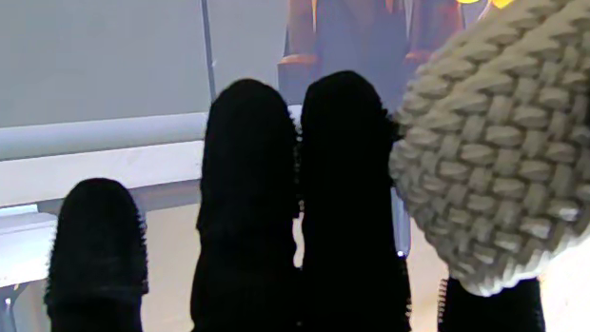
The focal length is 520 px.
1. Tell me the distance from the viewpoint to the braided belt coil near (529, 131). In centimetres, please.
8.1
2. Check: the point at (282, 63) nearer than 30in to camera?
yes
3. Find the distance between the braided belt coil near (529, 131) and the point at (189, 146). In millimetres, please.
298
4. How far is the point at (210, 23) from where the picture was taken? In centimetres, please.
35.9
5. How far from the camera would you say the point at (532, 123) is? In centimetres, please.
8.1
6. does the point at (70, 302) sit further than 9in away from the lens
no
